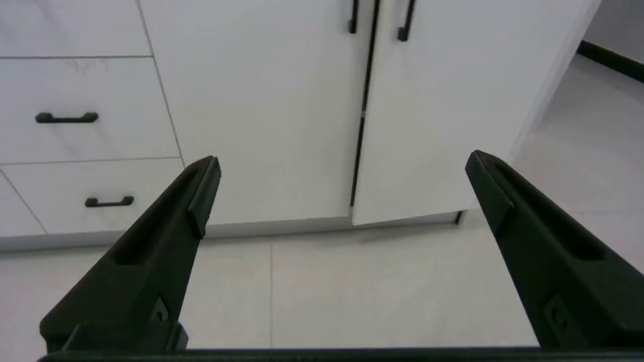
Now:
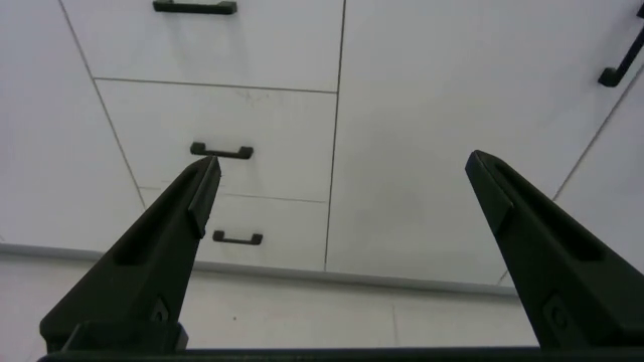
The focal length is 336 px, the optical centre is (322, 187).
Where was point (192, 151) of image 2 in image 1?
[38, 120]
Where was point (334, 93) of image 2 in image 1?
[150, 56]
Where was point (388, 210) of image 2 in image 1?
[232, 158]
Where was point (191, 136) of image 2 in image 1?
[35, 106]
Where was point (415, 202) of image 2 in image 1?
[251, 148]
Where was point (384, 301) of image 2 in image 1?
[263, 247]
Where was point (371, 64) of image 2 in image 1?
[170, 30]
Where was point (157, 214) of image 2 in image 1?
on the gripper
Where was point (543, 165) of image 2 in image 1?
[338, 104]
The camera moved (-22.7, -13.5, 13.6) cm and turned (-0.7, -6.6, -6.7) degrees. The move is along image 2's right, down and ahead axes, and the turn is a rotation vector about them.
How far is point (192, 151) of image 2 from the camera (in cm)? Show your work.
Same point in image 1: (38, 120)
Lens distortion: small
Without the rotation = (38, 120) rotated by (0.7, 6.6, 6.7) degrees = (107, 93)
Disparity in x = 107 − 192 = -85 px
Pixels from centre = 107 − 322 = -215 px
Depth = (focal length × move right − pixels from centre × move ahead) / disparity = (336 × (-22.7) − (-215) × 13.6) / (-85) = (-7627.2 − (-2924)) / (-85) = -4703.2 / (-85) = 55.3 cm
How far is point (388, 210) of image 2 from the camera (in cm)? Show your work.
Same point in image 1: (232, 158)
Lens distortion: small
Without the rotation = (232, 158) rotated by (0.7, 6.6, 6.7) degrees = (276, 147)
Disparity in x = 276 − 388 = -112 px
Pixels from centre = 276 − 322 = -46 px
Depth = (focal length × move right − pixels from centre × move ahead) / disparity = (336 × (-22.7) − (-46) × 13.6) / (-112) = (-7627.2 − (-625.6)) / (-112) = -7001.6 / (-112) = 62.5 cm
